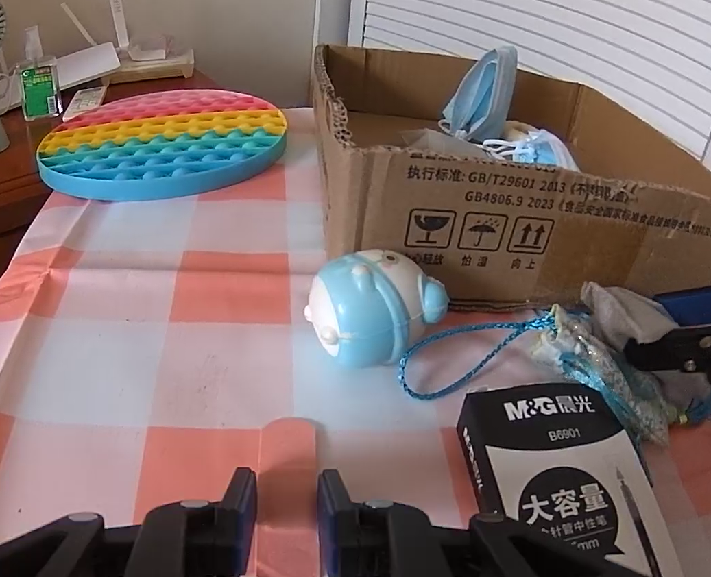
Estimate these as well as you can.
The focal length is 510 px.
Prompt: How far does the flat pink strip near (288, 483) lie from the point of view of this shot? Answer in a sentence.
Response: The flat pink strip near (288, 483) is at a depth of 0.162 meters.

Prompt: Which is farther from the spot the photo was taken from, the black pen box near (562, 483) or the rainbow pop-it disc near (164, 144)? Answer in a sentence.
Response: Of the two, the black pen box near (562, 483) and the rainbow pop-it disc near (164, 144), the farther is the rainbow pop-it disc.

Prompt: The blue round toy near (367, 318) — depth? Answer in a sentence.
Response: The blue round toy near (367, 318) appears at a camera distance of 0.185 meters.

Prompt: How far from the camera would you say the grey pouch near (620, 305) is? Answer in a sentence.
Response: The camera is separated from the grey pouch near (620, 305) by 0.214 meters.

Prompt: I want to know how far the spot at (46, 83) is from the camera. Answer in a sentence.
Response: The spot at (46, 83) lies at roughly 0.539 meters from the camera.

